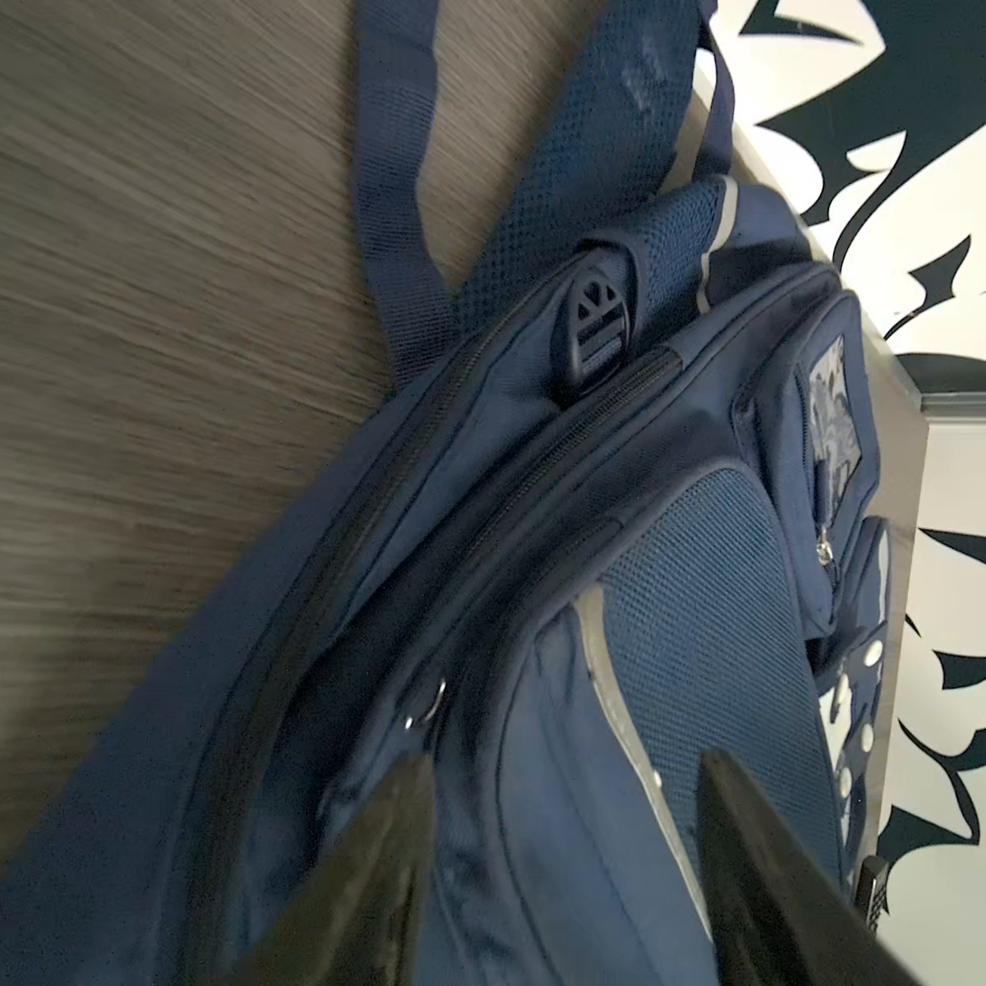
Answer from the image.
### would 4 centimetres of forward travel leave the gripper short of the backpack at (499,532)
Yes.

### Which way is the backpack at (499,532) from the gripper, left or right?
left

